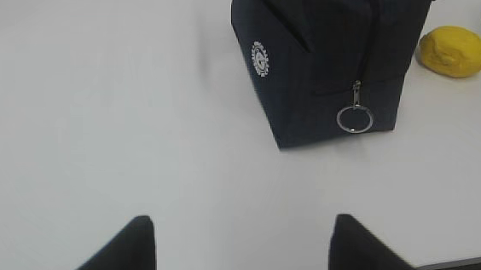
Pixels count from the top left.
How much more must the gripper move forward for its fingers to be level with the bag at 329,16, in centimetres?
21.4 cm.
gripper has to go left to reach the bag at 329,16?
No.
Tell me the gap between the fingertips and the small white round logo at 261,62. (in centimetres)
Something like 31.2 cm.
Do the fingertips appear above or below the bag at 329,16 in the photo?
In the photo, the fingertips are below the bag at 329,16.
